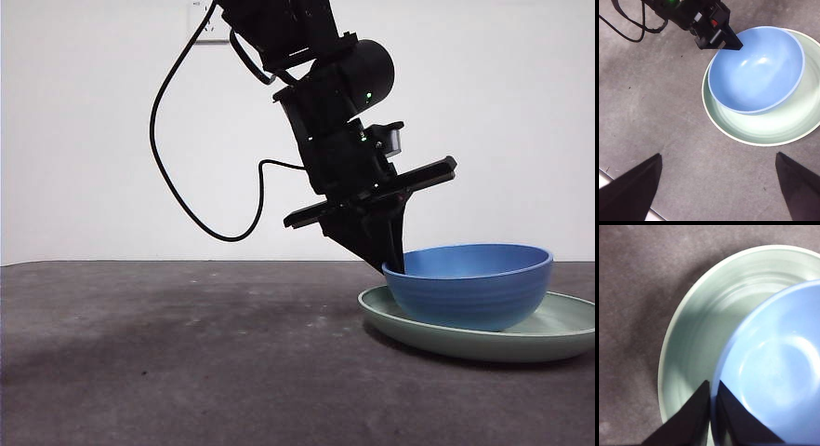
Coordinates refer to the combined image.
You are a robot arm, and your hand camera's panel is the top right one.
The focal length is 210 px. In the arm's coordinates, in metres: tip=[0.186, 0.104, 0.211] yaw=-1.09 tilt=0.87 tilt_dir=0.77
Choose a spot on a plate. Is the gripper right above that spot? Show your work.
Plate: at (807, 106)
Going straight down, the gripper lands at: (761, 189)
Gap right in the image ≈ 0.078 m
Gap up in the image ≈ 0.114 m
Image right, in the arm's axes = (cos(yaw), sin(yaw)) = (cos(-1.09), sin(-1.09)) = (0.462, -0.887)
Image up, in the arm's axes = (-sin(yaw), cos(yaw)) = (0.887, 0.462)
Move = gap right × image right + gap up × image up = 0.078 × (0.462, -0.887) + 0.114 × (0.887, 0.462) = (0.137, -0.017) m
New position = tip + move = (0.186, 0.104) + (0.137, -0.017) = (0.323, 0.087) m
Length of the move = √(0.137² + (-0.017)²) = 0.138 m
Lined up (within 0.02 m)? 0.138 ≥ 0.02, so no
